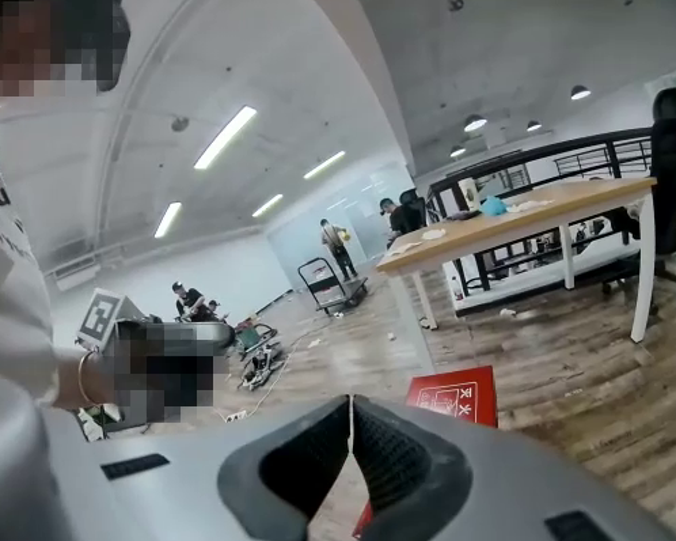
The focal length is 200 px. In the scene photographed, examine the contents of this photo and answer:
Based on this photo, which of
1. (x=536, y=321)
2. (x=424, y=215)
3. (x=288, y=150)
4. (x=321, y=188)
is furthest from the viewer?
(x=321, y=188)

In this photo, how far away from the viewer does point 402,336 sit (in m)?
1.586

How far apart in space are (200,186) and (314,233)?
3.221 m

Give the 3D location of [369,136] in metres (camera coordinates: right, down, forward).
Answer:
(0.782, -3.525, 4.939)

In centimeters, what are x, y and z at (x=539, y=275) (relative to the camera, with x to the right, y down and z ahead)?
(156.8, -1.2, 119.1)

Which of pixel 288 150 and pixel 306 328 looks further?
pixel 288 150

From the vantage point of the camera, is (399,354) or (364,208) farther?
(364,208)

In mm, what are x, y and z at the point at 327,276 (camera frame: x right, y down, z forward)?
(-142, 83, 2818)

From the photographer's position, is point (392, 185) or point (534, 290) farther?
point (392, 185)

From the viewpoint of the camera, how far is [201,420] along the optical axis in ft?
5.174

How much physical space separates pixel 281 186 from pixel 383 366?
606.0 cm

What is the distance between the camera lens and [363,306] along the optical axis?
2704 millimetres

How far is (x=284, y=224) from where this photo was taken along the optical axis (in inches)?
249.50

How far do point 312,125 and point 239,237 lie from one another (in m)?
3.785

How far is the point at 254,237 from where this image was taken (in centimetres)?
636.2

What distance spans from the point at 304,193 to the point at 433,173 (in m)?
4.543

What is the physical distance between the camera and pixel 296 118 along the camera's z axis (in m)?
3.647

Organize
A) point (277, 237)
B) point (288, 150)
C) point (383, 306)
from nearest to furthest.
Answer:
point (383, 306) < point (288, 150) < point (277, 237)

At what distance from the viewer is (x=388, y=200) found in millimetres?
3063

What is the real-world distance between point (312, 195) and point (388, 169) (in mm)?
2274

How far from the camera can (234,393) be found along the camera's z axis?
1.916 m

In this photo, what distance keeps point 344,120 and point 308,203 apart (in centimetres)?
249.7

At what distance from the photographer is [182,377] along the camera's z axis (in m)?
0.189
